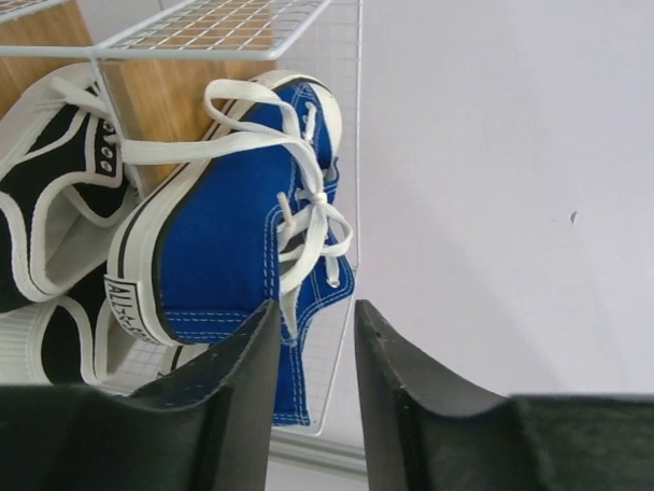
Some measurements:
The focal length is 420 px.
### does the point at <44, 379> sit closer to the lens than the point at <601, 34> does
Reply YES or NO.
YES

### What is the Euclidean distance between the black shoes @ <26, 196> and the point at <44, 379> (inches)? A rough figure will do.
As the crow flies, the black shoes @ <26, 196> to the point at <44, 379> is 5 inches.

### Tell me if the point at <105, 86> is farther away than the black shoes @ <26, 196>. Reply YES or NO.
NO

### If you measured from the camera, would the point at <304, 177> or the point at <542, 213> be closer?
Looking at the point at <304, 177> and the point at <542, 213>, what sits nearer the lens is the point at <304, 177>.

